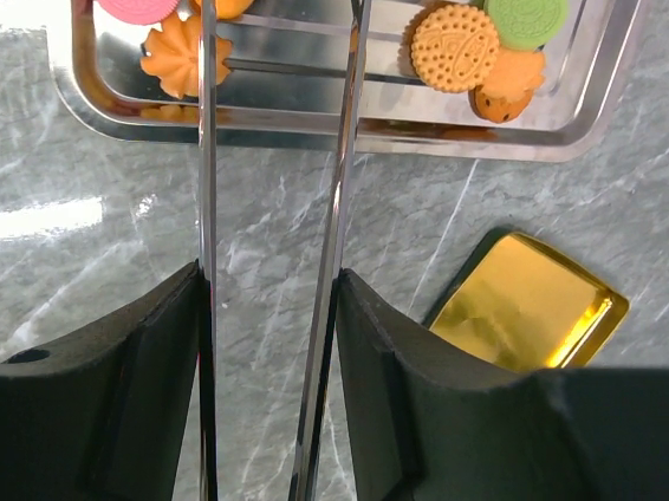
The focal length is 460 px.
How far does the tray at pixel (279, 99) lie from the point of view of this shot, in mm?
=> The depth is 262 mm.
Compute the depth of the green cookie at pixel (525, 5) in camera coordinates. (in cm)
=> 25.7 cm from the camera.
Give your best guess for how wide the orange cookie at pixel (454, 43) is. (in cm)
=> I'd estimate 4.6 cm.
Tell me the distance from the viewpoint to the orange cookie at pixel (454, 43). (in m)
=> The camera is 0.255 m from the orange cookie at pixel (454, 43).
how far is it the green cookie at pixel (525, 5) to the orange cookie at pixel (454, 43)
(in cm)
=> About 4.7 cm apart.
